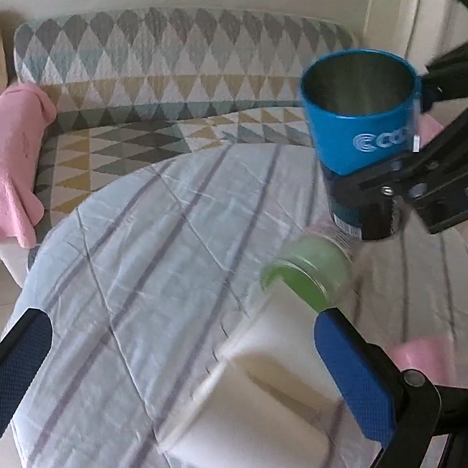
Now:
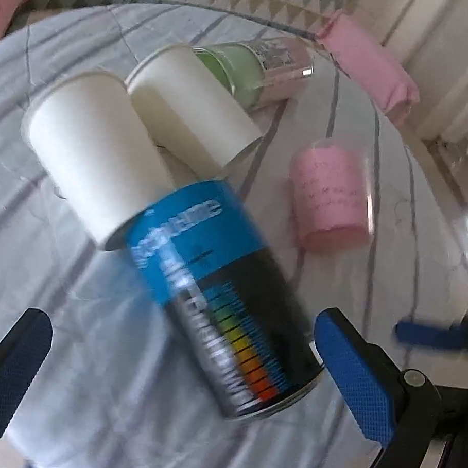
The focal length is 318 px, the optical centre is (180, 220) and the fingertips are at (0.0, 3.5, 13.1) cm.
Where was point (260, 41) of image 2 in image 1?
[340, 226]
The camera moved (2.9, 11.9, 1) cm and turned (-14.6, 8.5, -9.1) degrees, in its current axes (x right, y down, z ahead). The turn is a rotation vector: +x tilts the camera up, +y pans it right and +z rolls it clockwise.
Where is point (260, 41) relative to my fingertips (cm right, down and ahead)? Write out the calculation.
In image 1: (340, 226)
Lens distortion: too large to triangulate
Depth by eye ≈ 25.2 cm
Right of the camera ≈ 7.3 cm
Down from the camera ≈ -16.3 cm
Offset = (right, down, depth) − fingertips = (7.3, -16.3, 25.2) − (0.0, 3.5, 13.1) = (7.3, -19.8, 12.1) cm
Between the fingers? no
